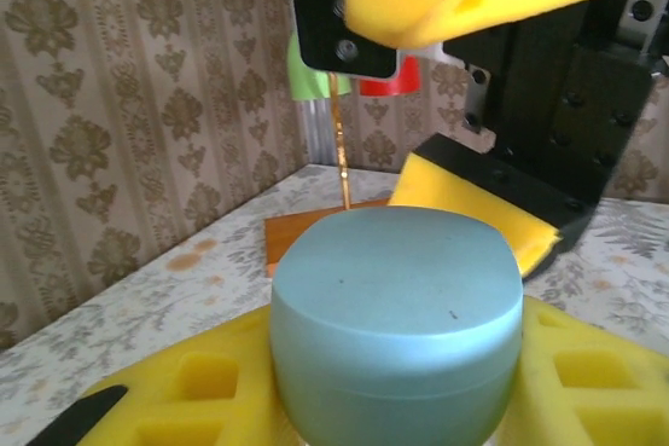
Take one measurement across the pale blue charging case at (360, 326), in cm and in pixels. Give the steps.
Physical span ≈ 3.4 cm
Edges: (271, 326), (521, 326)
Span in the image = 521 - 271 = 250 px
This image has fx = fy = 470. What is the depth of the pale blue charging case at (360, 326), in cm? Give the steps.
Distance = focal length * physical span / span in the image = 470 * 3.4 / 250 = 6.4 cm
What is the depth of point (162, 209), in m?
0.61
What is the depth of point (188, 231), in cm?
65.6
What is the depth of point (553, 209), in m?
0.15
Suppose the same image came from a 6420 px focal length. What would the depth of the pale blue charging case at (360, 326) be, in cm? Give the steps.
Distance = focal length * physical span / span in the image = 6420 * 3.4 / 250 = 87.3 cm
